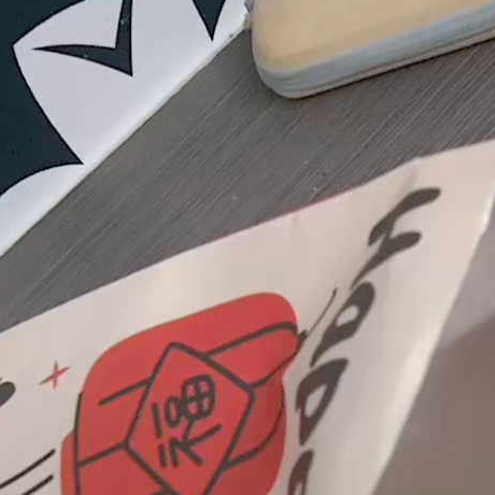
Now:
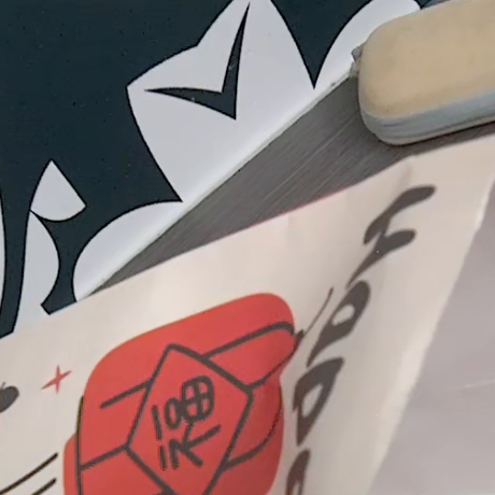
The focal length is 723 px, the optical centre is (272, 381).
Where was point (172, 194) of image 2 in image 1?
[72, 157]
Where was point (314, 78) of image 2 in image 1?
[211, 30]
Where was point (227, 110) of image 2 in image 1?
[122, 66]
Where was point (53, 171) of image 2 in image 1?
out of view
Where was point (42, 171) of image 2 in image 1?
out of view
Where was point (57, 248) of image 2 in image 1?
out of view
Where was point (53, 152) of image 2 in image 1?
out of view
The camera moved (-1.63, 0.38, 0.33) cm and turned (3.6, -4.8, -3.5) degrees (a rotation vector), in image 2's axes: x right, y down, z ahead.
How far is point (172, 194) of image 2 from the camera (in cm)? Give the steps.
Match in image 1: (72, 157)
Lens distortion: small, but non-square pixels can throw off triangulation
Estimated depth ≈ 50.4 cm
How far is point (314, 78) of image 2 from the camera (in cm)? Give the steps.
Match in image 1: (211, 30)
Lens distortion: small, but non-square pixels can throw off triangulation
Estimated depth ≈ 51.4 cm
